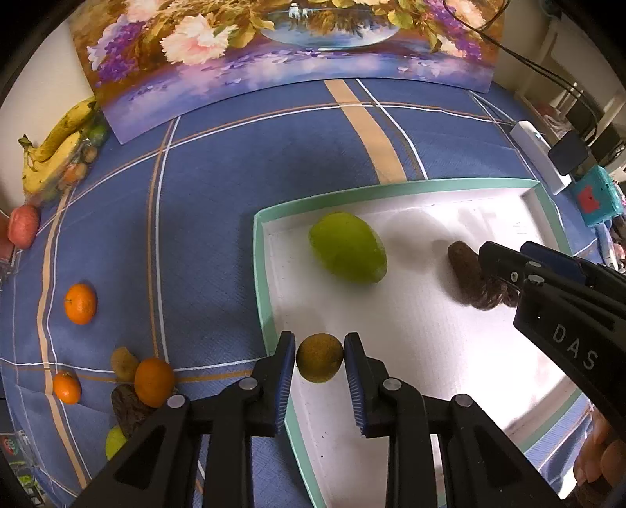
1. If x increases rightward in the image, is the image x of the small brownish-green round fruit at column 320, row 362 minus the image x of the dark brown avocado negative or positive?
negative
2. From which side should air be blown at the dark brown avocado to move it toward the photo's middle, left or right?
right
